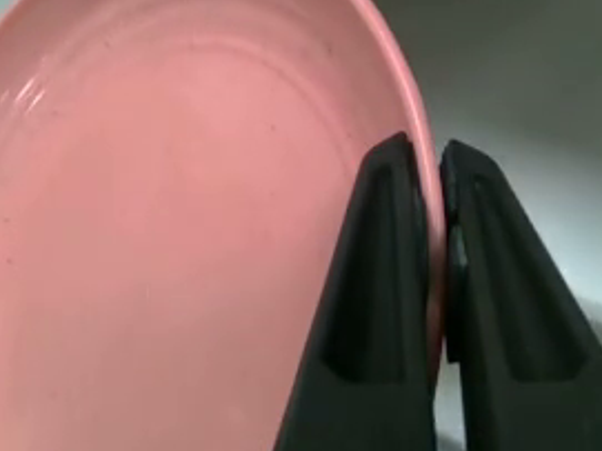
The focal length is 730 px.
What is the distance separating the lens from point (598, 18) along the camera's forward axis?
0.411 meters

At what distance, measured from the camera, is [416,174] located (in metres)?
0.111

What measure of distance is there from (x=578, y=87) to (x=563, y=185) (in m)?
0.070

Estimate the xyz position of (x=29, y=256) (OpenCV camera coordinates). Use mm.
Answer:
(-68, 8, 191)

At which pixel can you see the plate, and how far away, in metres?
(138, 227), 0.172 metres

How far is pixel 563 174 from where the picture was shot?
35.5 cm

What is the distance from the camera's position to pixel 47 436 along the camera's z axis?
18.2cm

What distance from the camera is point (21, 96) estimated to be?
19.1 centimetres

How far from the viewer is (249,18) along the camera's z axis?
0.153 meters

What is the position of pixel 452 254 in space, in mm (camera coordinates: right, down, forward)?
(21, 4, 102)

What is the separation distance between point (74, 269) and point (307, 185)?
7.0 centimetres

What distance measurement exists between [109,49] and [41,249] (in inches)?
2.09

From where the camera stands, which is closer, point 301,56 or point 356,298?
point 356,298

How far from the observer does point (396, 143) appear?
11.4 centimetres

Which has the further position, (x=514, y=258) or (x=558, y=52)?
(x=558, y=52)

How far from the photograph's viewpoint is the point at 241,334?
152mm

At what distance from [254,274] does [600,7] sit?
35.4cm

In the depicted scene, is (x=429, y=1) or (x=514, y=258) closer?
(x=514, y=258)
